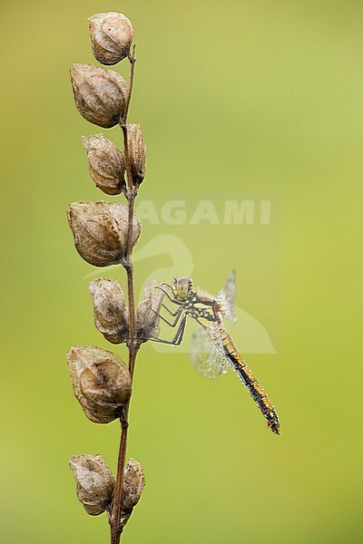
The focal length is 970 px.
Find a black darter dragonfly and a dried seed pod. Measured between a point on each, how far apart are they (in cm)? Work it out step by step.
Black darter dragonfly: pixel (213, 336), depth ≈ 18.5 cm
Dried seed pod: pixel (99, 382), depth ≈ 14.7 cm
Gap across the image ≈ 1.9 cm
Depth gap = 18.5 - 14.7 = 3.8 cm
Total distance = sqrt(gap across the image^2 + depth gap^2) = sqrt(1.9^2 + 3.8^2) = 4.2 cm
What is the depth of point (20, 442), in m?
0.264
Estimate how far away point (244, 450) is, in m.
0.261
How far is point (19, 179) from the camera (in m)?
0.263
